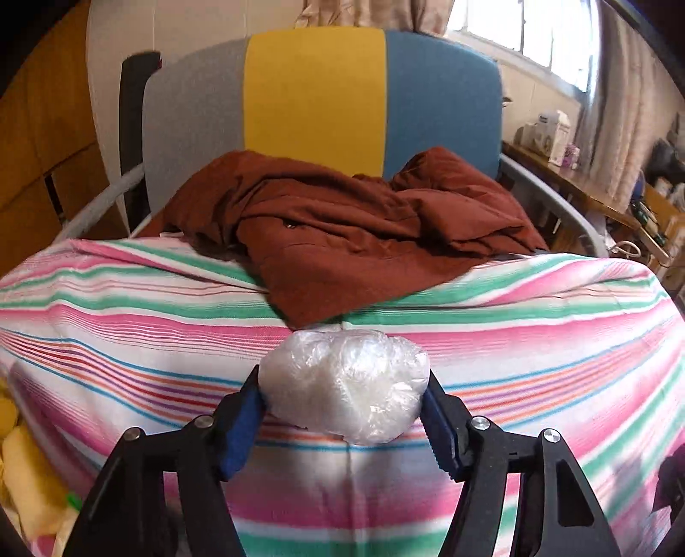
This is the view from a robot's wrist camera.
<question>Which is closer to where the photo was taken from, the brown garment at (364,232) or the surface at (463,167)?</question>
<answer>brown garment at (364,232)</answer>
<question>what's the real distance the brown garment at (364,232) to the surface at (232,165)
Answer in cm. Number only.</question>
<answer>13.2</answer>
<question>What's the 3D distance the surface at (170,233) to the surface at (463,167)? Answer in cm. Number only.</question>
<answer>45.1</answer>
